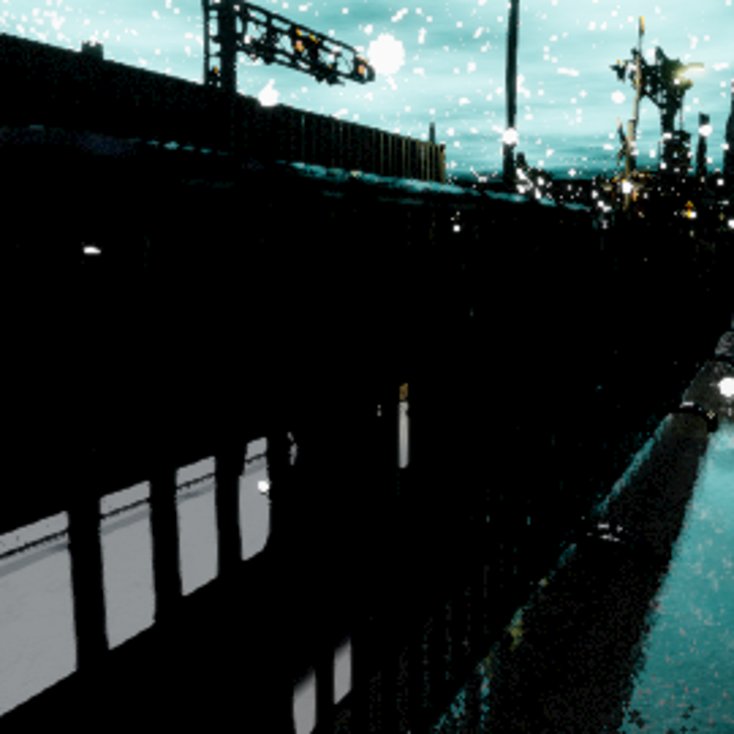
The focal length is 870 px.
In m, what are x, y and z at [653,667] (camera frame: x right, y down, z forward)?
(0.61, 0.64, 1.84)

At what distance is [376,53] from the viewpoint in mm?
1805

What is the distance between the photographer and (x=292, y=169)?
88 centimetres

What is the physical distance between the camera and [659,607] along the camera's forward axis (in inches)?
84.6

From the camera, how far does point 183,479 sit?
884cm

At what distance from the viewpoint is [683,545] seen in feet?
8.51

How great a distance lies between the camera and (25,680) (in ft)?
16.1

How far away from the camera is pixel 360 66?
29604mm

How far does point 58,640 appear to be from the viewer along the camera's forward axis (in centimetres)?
546

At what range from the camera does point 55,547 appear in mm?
7128
